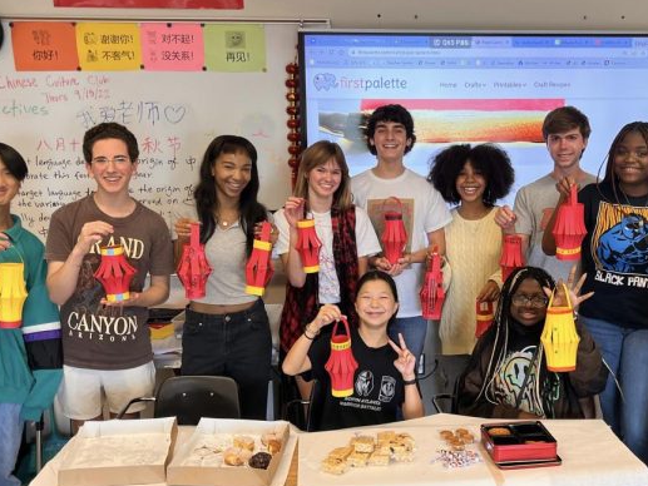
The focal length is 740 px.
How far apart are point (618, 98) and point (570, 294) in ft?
6.35

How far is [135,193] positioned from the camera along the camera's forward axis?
171 inches

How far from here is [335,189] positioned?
10.7ft

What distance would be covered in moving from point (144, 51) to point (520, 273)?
245cm

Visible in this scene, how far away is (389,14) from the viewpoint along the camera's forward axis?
4.21 meters

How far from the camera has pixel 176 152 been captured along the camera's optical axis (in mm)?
4329

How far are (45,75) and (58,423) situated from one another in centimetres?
192

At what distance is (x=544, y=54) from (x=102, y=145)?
2456 mm

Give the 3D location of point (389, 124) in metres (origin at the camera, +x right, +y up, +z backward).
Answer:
(0.31, 0.54, -3.45)

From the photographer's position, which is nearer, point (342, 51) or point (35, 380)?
point (35, 380)

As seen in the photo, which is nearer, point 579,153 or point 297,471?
point 297,471

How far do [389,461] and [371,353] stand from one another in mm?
564

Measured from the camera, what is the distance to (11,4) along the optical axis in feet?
13.8

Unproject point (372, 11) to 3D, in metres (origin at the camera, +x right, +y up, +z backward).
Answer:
(0.28, 1.28, -4.21)

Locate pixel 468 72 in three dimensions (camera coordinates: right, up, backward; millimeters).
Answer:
(809, 953, -4151)

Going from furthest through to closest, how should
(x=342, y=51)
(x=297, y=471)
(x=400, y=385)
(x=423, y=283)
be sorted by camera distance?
(x=342, y=51) → (x=423, y=283) → (x=400, y=385) → (x=297, y=471)

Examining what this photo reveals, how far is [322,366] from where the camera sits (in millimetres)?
2940

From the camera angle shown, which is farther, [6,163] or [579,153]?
[579,153]

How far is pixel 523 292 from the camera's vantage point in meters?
2.91

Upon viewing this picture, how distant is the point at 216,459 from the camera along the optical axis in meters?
2.40

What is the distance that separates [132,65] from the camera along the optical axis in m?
4.25

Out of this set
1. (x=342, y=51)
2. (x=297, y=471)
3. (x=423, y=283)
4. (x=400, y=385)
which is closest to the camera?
(x=297, y=471)

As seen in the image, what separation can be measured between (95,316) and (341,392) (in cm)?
111
